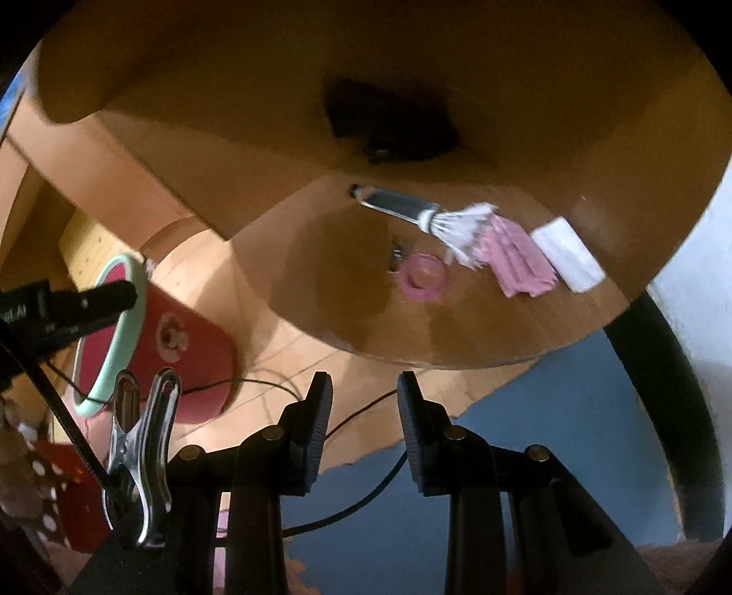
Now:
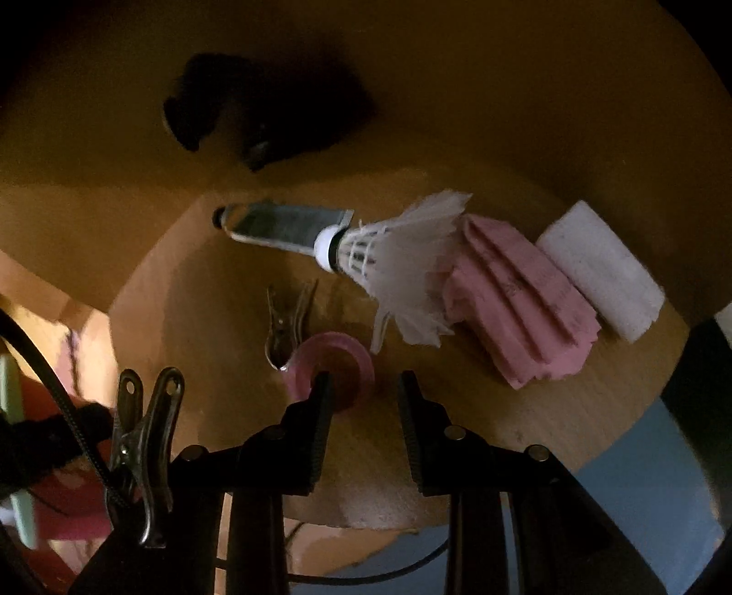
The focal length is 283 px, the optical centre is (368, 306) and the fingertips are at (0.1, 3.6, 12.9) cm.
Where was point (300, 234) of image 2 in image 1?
[408, 211]
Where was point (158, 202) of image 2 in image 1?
[299, 169]
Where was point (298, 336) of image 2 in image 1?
[405, 258]
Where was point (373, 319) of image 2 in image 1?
[447, 254]
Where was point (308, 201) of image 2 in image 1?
[411, 192]
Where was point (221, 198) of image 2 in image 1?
[346, 177]
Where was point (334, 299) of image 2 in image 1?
[427, 243]
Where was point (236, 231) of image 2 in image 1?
[366, 201]
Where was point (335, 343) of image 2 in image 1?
[427, 260]
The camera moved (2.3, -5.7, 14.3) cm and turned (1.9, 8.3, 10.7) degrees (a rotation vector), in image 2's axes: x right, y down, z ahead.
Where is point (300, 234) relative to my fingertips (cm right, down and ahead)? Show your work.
In image 1: (408, 211)
Lens distortion: too large to triangulate
Depth by eye ≈ 17.2 cm
Right of the camera ≈ -4.3 cm
Down from the camera ≈ -4.6 cm
Offset = (right, down, depth) - fingertips = (-4.3, -4.6, 17.2) - (0.1, 3.6, 12.9) = (-4.4, -8.2, 4.3) cm
Would the fingertips close on that exact spot? no
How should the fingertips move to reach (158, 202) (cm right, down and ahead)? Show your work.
In image 1: (299, 169)
Lens distortion: too large to triangulate
Depth by eye ≈ 21.0 cm
Right of the camera ≈ -21.0 cm
Down from the camera ≈ -10.4 cm
Offset = (right, down, depth) - fingertips = (-21.0, -10.4, 21.0) - (0.1, 3.6, 12.9) = (-21.1, -14.0, 8.1) cm
Would the fingertips close on that exact spot? no
